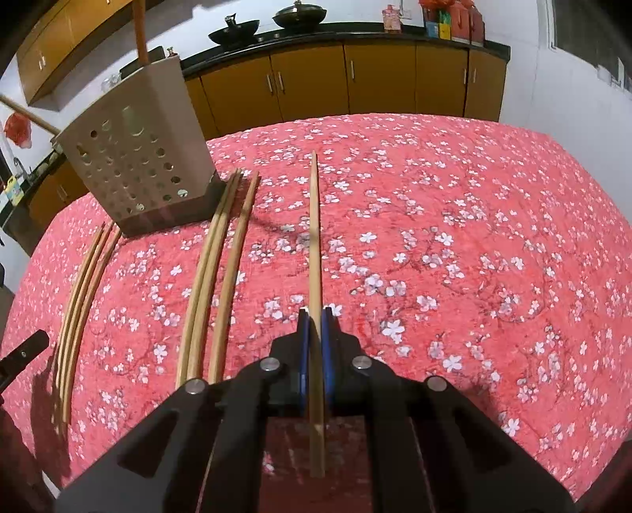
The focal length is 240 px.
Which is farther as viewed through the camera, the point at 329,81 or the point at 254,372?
the point at 329,81

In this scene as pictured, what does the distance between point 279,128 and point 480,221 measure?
0.919 ft

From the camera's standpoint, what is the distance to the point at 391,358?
112 millimetres

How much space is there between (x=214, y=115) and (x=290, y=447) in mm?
1430

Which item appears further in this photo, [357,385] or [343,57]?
[343,57]

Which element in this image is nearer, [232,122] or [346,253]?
[346,253]

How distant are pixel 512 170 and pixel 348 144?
0.670 ft

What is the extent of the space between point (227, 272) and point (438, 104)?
160.7 centimetres

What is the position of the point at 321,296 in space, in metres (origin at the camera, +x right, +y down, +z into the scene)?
(0.004, 0.022, 0.138)

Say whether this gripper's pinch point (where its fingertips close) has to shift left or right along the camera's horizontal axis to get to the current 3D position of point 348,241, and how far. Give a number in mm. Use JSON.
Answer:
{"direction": "right", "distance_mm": 22}

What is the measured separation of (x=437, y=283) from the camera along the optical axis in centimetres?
13.4

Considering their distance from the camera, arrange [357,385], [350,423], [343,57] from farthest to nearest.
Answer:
1. [343,57]
2. [350,423]
3. [357,385]

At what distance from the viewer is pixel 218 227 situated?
183 mm

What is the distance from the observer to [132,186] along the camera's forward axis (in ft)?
0.536

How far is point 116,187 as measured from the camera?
16.0cm

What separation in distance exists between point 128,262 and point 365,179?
0.776 ft

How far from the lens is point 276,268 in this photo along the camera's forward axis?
157mm

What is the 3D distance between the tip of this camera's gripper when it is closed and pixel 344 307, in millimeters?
18

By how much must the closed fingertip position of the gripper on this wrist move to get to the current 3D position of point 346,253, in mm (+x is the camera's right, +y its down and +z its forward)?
(19, -39, 28)

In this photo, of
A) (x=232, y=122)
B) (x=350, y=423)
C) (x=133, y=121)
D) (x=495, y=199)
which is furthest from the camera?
(x=232, y=122)

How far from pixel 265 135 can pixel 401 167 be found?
0.619 feet

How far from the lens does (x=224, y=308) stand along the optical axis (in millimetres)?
139

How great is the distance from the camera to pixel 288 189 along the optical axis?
20.9 cm

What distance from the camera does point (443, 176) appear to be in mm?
200

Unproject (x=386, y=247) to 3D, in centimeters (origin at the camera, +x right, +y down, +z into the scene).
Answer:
(4.7, -0.7, 15.6)

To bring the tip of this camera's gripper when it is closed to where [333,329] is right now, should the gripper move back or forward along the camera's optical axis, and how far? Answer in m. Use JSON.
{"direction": "back", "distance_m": 0.030}

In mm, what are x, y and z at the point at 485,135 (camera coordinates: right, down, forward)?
(256, -184, 263)
